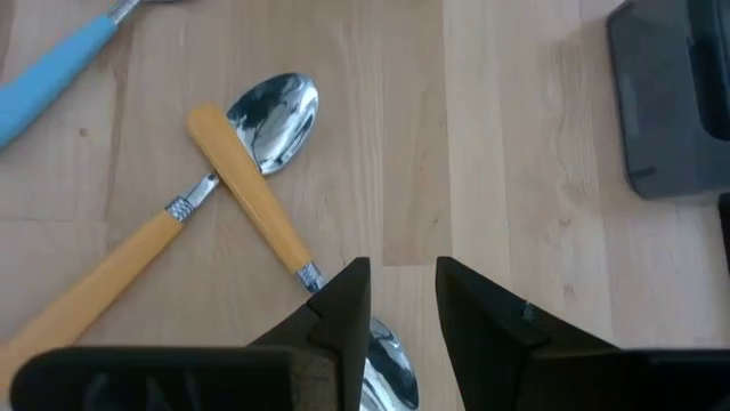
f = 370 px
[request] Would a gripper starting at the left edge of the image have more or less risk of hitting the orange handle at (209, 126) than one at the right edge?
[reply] more
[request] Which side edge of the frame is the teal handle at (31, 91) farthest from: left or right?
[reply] right
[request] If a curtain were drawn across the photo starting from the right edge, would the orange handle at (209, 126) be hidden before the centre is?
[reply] no
